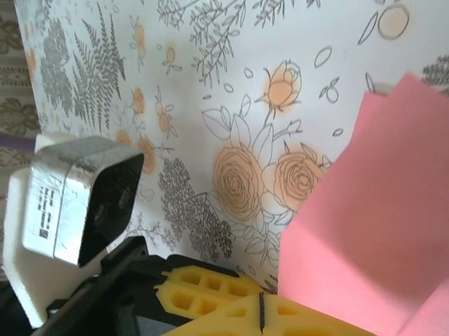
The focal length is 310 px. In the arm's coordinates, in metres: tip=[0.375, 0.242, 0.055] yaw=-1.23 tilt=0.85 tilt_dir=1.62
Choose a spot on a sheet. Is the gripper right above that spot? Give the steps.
Sheet: pixel (415, 207)
Where the gripper would land: (335, 268)
Gap right in the picture ≈ 0.028 m
Gap up in the picture ≈ 0.029 m
Picture right, in the arm's axes = (cos(yaw), sin(yaw)) = (cos(-1.23), sin(-1.23)) = (0.334, -0.942)
Picture up, in the arm's axes = (-sin(yaw), cos(yaw)) = (0.942, 0.334)
Move = gap right · picture right + gap up · picture up = 0.028 · (0.334, -0.942) + 0.029 · (0.942, 0.334) = (0.037, -0.017) m
Target = tip + move = (0.375, 0.242) + (0.037, -0.017) = (0.412, 0.225) m
Length of the move = √(0.037² + (-0.017)²) = 0.041 m
Lined up (within 0.02 m)? 0.041 ≥ 0.02, so no
